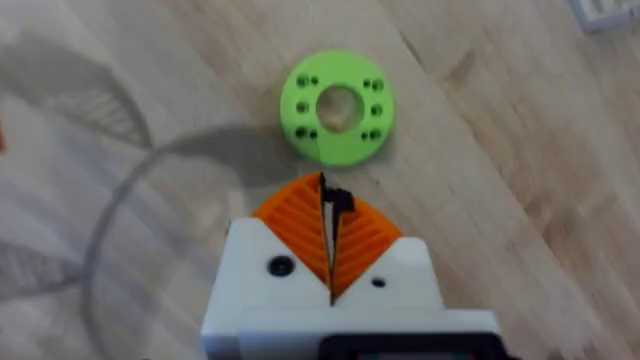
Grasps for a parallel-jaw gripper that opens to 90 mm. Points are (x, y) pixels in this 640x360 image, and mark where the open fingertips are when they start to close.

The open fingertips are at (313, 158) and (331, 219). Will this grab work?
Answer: No

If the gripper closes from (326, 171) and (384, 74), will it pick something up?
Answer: Yes

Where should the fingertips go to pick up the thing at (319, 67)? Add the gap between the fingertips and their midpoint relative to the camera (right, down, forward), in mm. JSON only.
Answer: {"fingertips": [[334, 111], [348, 175]], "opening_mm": 52, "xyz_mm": [14, -24, 288]}

